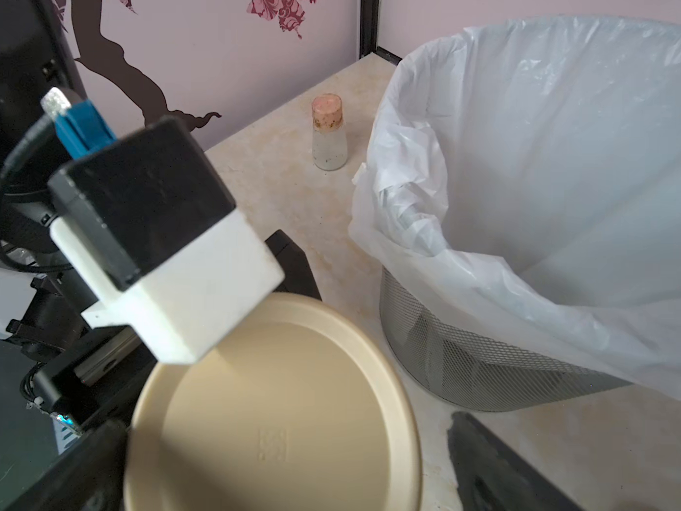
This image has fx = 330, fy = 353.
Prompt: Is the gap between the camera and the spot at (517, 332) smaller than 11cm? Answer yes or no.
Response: no

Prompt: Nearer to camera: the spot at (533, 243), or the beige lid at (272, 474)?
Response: beige lid at (272, 474)

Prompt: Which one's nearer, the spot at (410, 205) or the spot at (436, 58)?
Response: spot at (410, 205)

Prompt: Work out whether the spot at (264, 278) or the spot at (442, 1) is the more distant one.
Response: spot at (442, 1)

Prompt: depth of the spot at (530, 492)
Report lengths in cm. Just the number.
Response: 7.3

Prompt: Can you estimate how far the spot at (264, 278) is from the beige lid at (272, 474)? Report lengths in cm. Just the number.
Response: 5.2

